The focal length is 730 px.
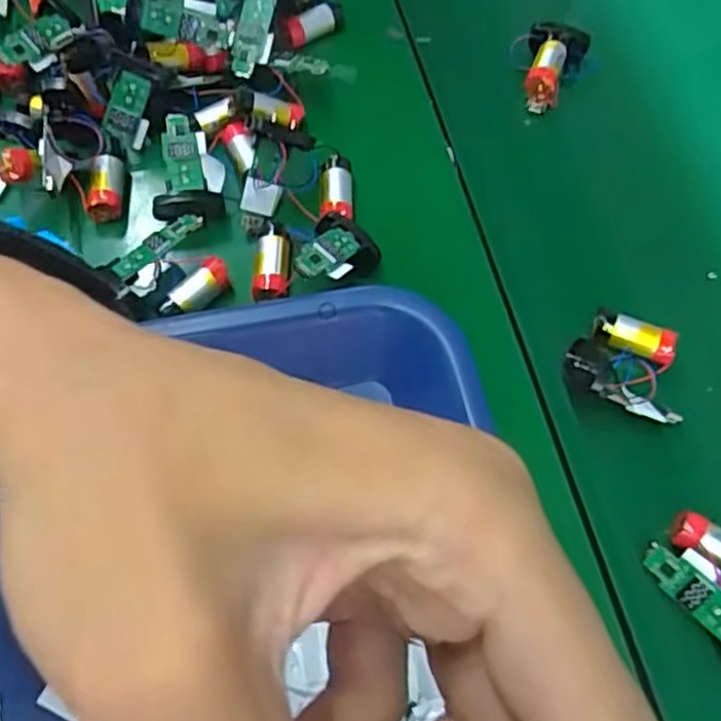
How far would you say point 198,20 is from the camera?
0.342m

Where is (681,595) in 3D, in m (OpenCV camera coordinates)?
(0.122, 0.089, 0.279)

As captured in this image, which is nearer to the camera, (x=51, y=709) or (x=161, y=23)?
(x=51, y=709)

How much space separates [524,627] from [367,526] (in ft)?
0.087

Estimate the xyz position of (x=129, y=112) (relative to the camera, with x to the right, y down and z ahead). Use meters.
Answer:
(-0.112, -0.120, 0.350)

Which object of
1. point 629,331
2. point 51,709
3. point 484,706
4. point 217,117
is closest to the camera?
point 484,706

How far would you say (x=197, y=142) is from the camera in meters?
0.345

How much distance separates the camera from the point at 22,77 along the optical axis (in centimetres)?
36.8

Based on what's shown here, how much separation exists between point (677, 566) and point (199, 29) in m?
0.313

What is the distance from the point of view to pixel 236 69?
0.369 m

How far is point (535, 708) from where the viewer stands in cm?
10.5

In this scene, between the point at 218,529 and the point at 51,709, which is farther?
the point at 51,709

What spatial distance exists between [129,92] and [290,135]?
0.270ft

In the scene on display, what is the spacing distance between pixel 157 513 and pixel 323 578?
0.091 ft

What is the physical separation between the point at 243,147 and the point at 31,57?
0.115 metres

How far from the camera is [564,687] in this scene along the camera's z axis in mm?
105

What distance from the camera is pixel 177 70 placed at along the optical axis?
368 mm

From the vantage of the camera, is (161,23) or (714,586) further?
(161,23)

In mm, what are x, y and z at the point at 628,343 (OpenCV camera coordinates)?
(119, -8, 325)

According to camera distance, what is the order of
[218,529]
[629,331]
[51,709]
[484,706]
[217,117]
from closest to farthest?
[218,529], [484,706], [51,709], [629,331], [217,117]

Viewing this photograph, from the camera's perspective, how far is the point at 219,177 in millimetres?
340

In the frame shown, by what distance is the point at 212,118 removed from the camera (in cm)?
36.3
